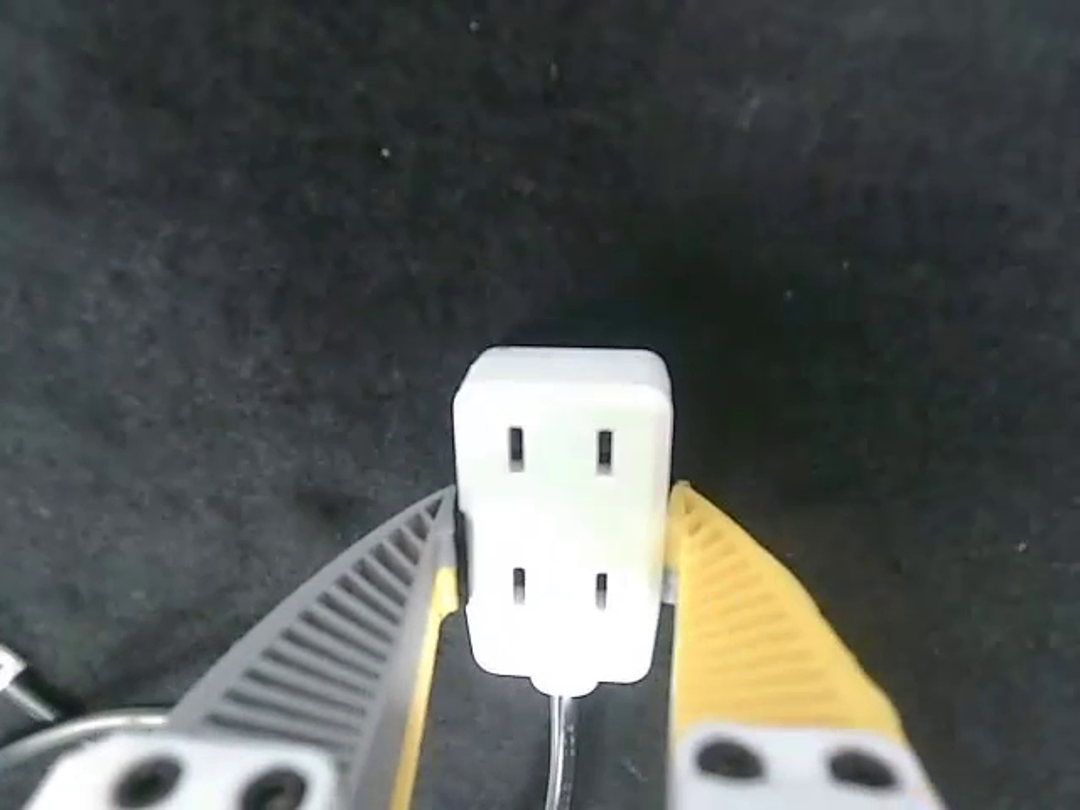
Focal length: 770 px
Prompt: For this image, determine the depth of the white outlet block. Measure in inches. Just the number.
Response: 4.2

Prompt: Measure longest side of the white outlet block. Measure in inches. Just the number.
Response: 2.2

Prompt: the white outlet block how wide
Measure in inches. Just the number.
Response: 1.1

